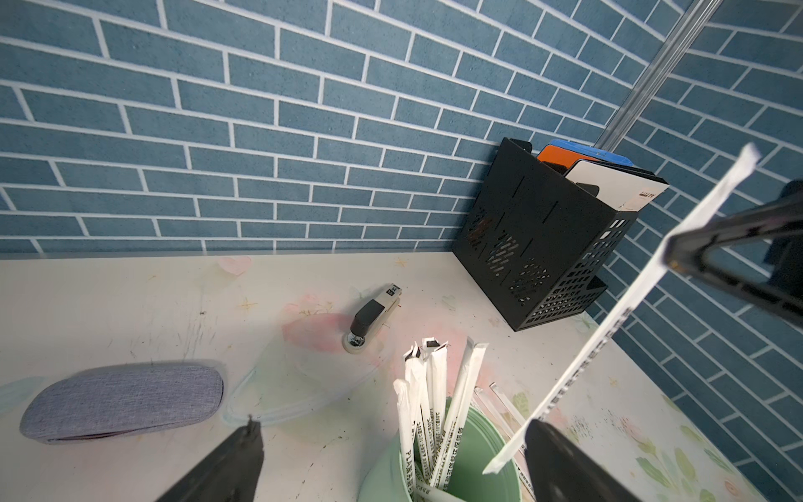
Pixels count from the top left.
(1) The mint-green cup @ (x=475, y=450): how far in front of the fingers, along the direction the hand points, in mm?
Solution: roughly 89 millimeters
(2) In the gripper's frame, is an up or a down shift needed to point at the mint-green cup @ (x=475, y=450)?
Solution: down
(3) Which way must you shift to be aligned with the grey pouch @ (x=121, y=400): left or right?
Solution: left
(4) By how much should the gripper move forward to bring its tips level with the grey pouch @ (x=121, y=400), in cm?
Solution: roughly 14.4 centimeters
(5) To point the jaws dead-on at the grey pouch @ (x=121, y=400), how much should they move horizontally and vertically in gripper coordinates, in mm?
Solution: left: 285 millimeters, down: 160 millimeters
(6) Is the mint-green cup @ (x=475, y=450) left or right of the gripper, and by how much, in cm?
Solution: right: 7.2 centimeters
